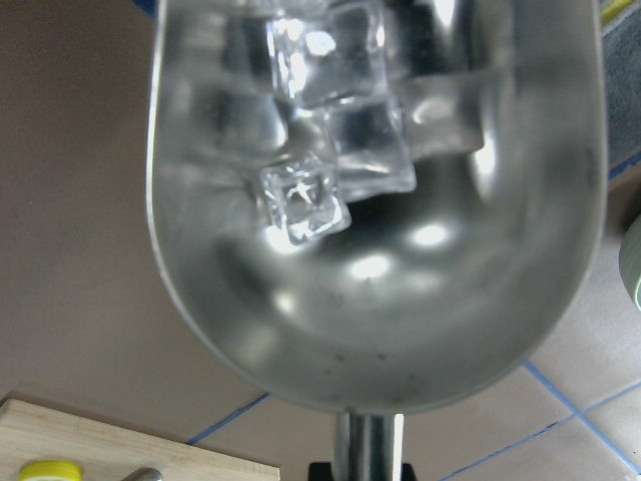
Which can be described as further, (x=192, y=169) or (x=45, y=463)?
(x=45, y=463)

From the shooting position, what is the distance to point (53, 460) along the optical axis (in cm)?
46.2

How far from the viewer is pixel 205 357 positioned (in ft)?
1.40

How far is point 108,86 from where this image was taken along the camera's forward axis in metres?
0.26

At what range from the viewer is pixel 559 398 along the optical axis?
603 millimetres

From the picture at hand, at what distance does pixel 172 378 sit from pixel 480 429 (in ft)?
1.38

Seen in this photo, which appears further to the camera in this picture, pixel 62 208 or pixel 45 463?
pixel 45 463

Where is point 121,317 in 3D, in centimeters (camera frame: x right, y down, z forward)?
(-16.1, 6.3, 37.3)

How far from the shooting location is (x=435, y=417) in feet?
1.89

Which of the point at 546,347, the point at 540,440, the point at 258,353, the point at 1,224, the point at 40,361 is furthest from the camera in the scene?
the point at 540,440

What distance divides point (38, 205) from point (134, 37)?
130mm

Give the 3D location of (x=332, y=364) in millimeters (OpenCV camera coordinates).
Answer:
(3, 37, 139)

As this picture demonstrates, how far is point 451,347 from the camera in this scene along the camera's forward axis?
0.15 meters

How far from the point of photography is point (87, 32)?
23.7 cm

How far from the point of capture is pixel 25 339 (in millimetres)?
371

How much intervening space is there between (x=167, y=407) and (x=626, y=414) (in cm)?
64.5

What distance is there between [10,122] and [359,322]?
23.2 centimetres

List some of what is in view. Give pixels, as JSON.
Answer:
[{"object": "scoop", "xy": [381, 252]}]
